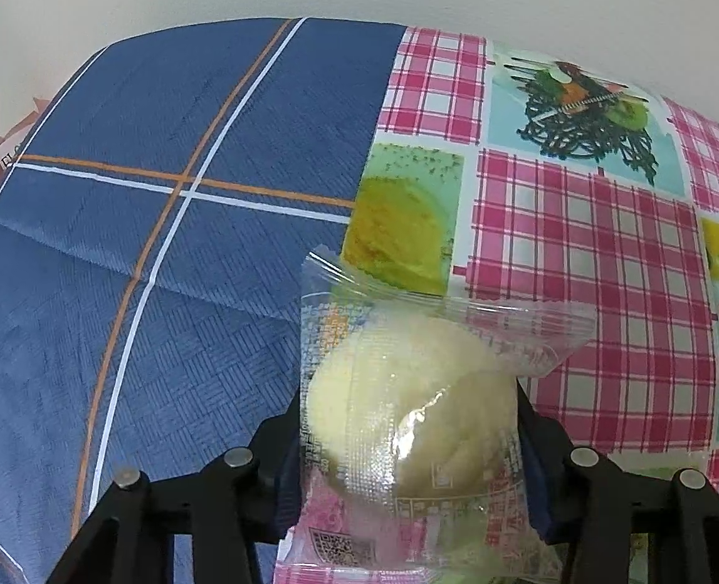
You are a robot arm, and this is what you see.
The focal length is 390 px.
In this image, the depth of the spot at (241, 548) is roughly 5.3 cm.
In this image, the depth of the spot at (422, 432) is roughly 7.3 cm.
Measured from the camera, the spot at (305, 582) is 10.2 cm away.
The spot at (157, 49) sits 21.8 cm from the camera.
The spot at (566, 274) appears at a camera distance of 13.3 cm.
